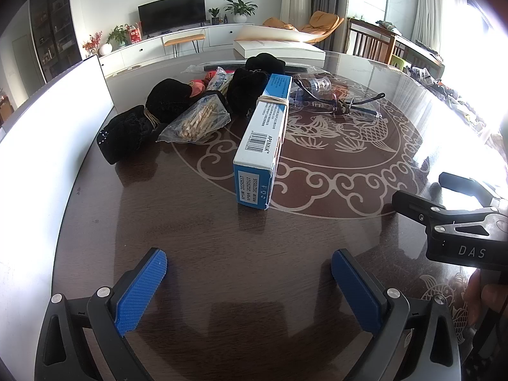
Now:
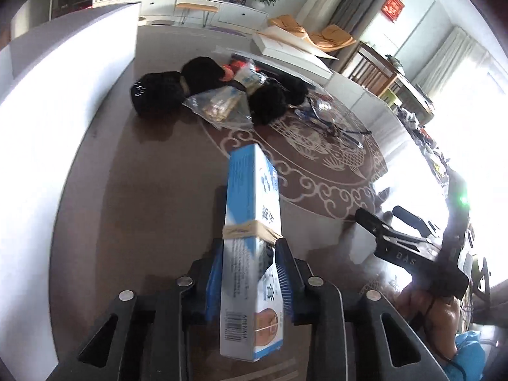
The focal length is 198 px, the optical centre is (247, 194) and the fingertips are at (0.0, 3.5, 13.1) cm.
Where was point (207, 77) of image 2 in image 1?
[175, 99]
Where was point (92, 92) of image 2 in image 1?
[70, 150]
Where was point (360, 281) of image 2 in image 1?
[418, 285]
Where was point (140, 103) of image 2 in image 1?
[108, 149]
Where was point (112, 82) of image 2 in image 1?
[93, 135]
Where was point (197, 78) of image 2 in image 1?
[163, 104]
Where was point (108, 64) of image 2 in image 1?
[83, 120]
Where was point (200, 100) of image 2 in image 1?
[174, 125]
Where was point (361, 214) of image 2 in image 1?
[400, 200]
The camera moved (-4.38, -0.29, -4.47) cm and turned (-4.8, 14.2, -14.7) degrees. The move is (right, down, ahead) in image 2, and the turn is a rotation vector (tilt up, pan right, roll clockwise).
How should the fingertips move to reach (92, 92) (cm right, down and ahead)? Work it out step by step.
Same point in image 1: (70, 150)
Lens distortion: too large to triangulate
Estimated depth ≈ 13.4 cm
Right of the camera ≈ -15.7 cm
Down from the camera ≈ -10.4 cm
Offset = (right, down, depth) − fingertips = (-15.7, -10.4, 13.4) − (0.0, 3.5, 13.1) = (-15.7, -13.9, 0.3) cm
Between the fingers? no
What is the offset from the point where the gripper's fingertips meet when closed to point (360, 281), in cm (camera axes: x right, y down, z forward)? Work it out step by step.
Same point in image 1: (418, 285)
Lens distortion: too large to triangulate
Estimated depth ≈ 17.1 cm
Right of the camera ≈ 12.1 cm
Down from the camera ≈ 9.3 cm
Offset = (right, down, depth) − fingertips = (12.1, 9.3, 17.1) − (0.0, 3.5, 13.1) = (12.1, 5.8, 4.0) cm
Between the fingers? no
